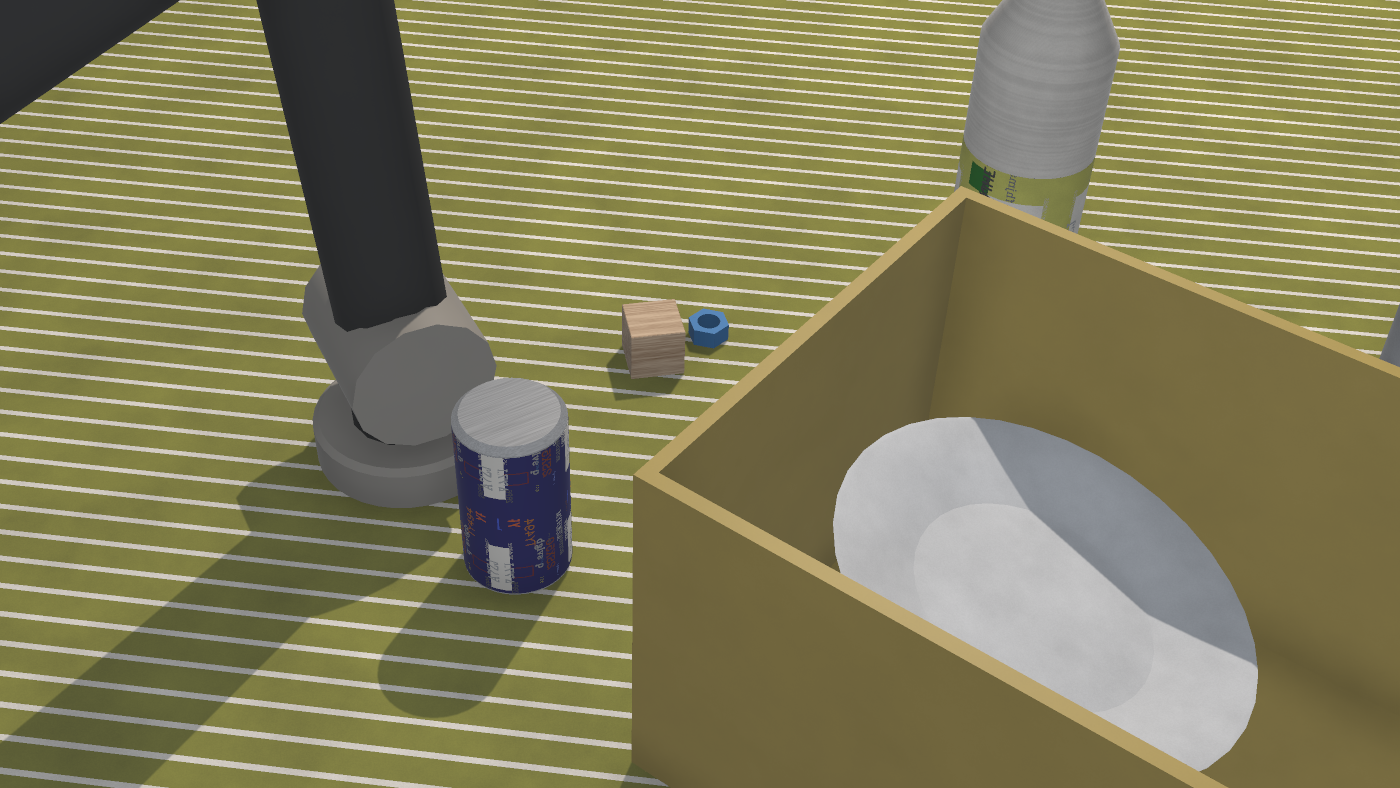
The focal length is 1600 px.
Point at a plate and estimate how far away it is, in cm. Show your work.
Position in the image: (1054, 575)
Endpoints: (861, 454), (1257, 674)
Size in pixels = √((1257 - 861)² + (674 - 454)²) = 453 px
Real size ≈ 23.3 cm
Distance = focal length · real size / size in pixels = 1600 · 23.3 / 453 = 82.3 cm
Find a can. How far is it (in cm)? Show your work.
Position in the image: (513, 484)
Endpoints: (508, 378), (515, 594)
Size in pixels = √((515 - 508)² + (594 - 378)²) = 216 px
Real size ≈ 13.2 cm
Distance = focal length · real size / size in pixels = 1600 · 13.2 / 216 = 97.8 cm
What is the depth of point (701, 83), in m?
1.414
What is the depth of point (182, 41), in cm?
144.0
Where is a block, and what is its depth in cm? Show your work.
Position in the image: (653, 338)
Endpoints: (650, 301), (657, 375)
Size in pixels = √((657 - 650)² + (375 - 301)²) = 74 px
Real size ≈ 5.1 cm
Distance = focal length · real size / size in pixels = 1600 · 5.1 / 74 = 110.3 cm
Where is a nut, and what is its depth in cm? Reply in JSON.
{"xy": [708, 328], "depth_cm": 113.8}
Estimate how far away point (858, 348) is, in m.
0.869
